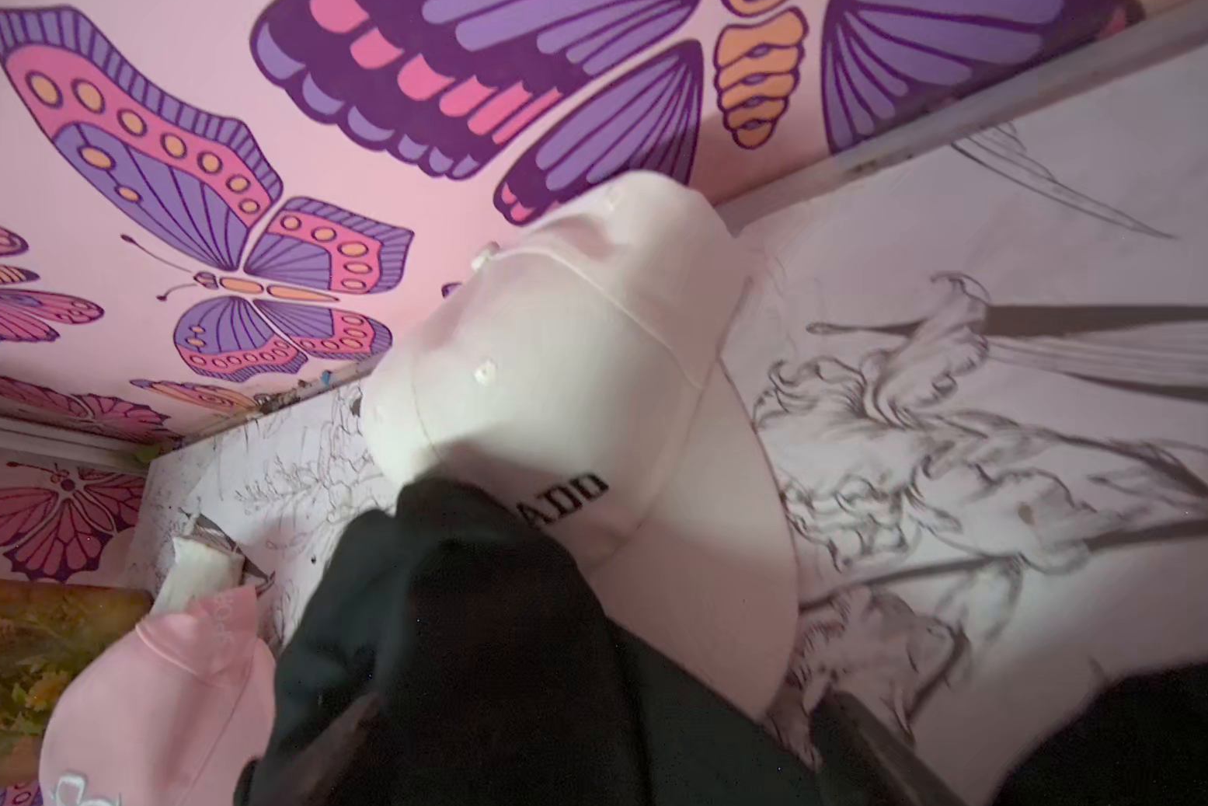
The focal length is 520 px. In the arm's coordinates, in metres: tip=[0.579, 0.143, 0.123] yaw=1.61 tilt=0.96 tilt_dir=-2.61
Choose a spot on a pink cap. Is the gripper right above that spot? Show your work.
Pink cap: at (161, 720)
Spot straight below the gripper: (729, 697)
Offset right in the picture ≈ -0.333 m
Offset up in the picture ≈ -0.032 m
Picture right, in the arm's axes = (cos(yaw), sin(yaw)) = (cos(1.61), sin(1.61)) = (-0.039, 0.999)
Picture up, in the arm's axes = (-sin(yaw), cos(yaw)) = (-0.999, -0.039)
Move = offset right · picture right + offset up · picture up = -0.333 · (-0.039, 0.999) + (-0.032) · (-0.999, -0.039) = (0.045, -0.331) m
Target = tip + move = (0.579, 0.143) + (0.045, -0.331) = (0.624, -0.188) m
Distance to move = √(0.045² + (-0.331)²) = 0.334 m
Lined up (within 0.02 m)? 0.334 ≥ 0.02, so no
